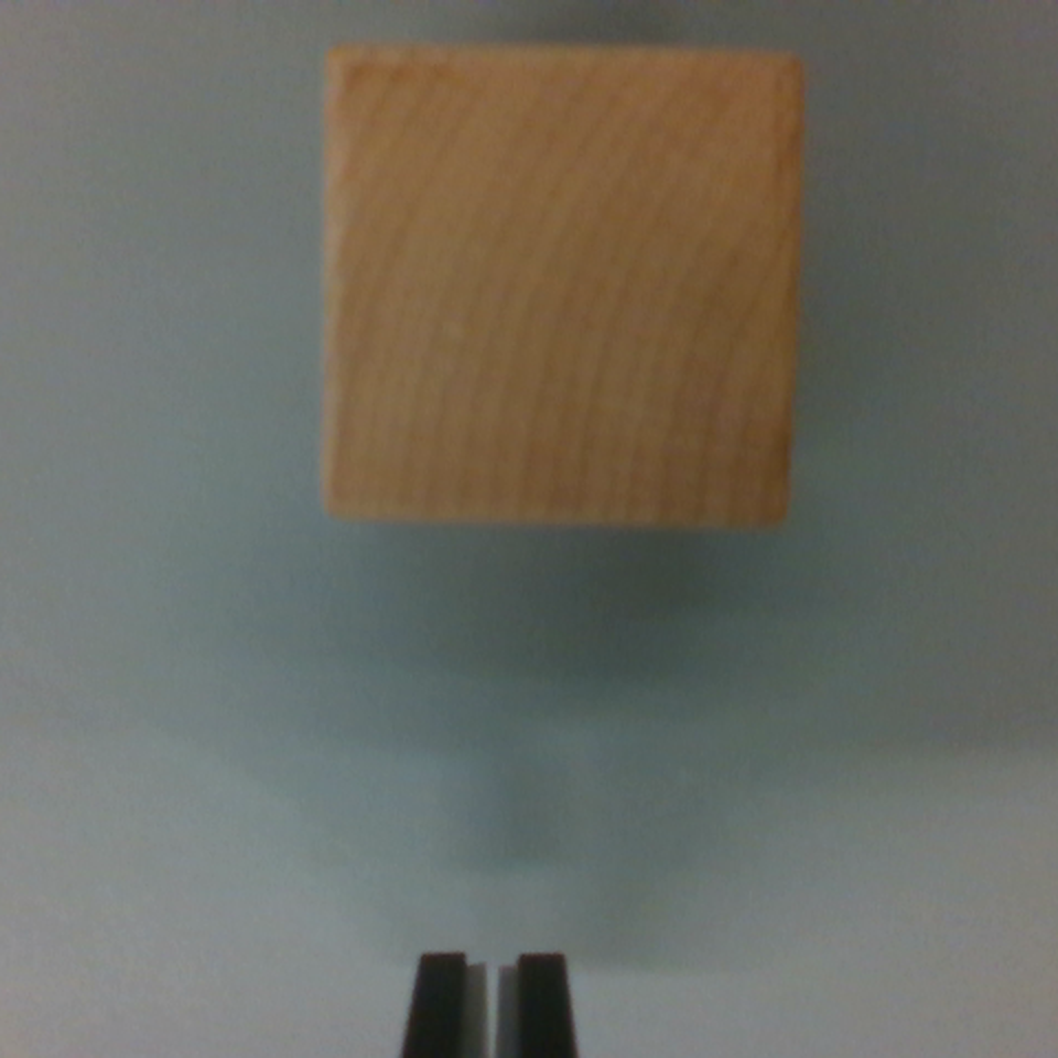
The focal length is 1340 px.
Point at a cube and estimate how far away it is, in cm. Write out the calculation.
Position in the image: (565, 283)
Endpoints: (561, 523), (564, 46)
Size in pixels = √((564 − 561)² + (523 − 46)²) = 477 px
Actual size ≈ 4.3 cm
Depth = focal length × actual size / size in pixels = 1340 × 4.3 / 477 = 12.1 cm
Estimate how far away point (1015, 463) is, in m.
0.17
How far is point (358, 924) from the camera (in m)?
0.17
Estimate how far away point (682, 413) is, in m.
0.12
